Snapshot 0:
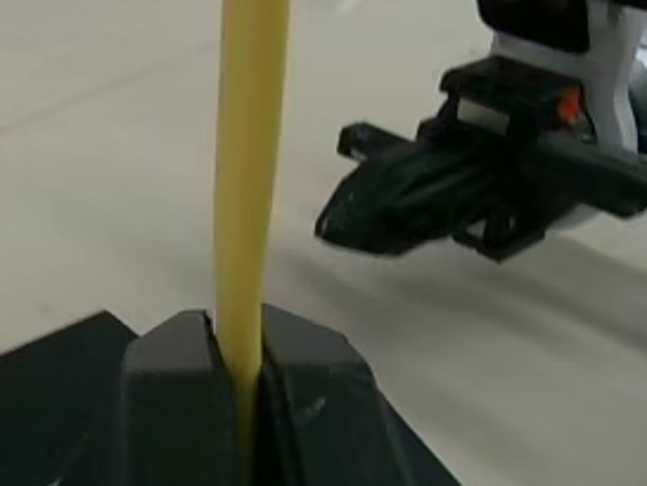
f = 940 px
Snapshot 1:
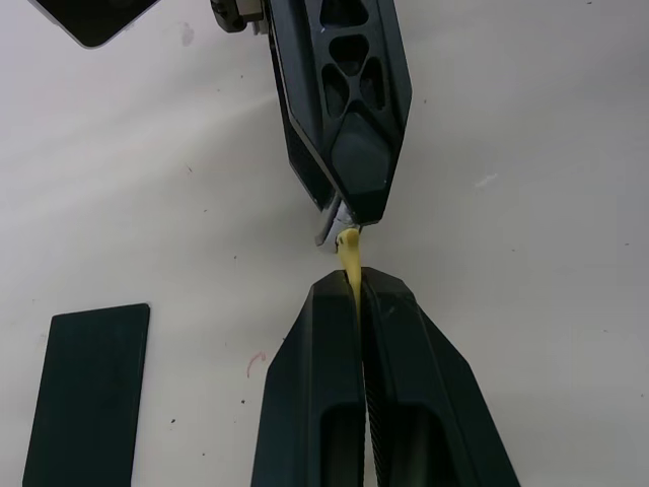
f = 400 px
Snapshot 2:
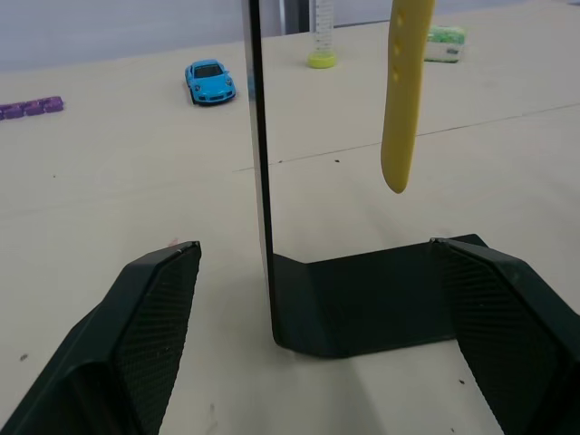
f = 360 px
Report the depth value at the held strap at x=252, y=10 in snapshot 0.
0.07 m

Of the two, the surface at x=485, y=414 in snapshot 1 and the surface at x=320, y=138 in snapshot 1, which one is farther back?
the surface at x=320, y=138 in snapshot 1

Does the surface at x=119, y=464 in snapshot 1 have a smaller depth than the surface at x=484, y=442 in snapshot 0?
yes

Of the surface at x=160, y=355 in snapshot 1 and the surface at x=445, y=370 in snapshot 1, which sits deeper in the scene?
the surface at x=160, y=355 in snapshot 1

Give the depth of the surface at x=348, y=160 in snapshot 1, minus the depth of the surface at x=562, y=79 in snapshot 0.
-0.25 m

